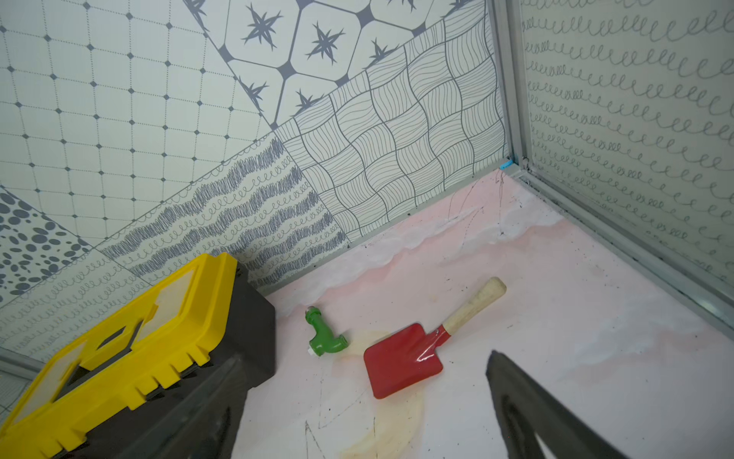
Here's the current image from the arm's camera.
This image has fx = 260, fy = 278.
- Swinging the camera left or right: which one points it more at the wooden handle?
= right
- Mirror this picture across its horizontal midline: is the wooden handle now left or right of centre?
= right
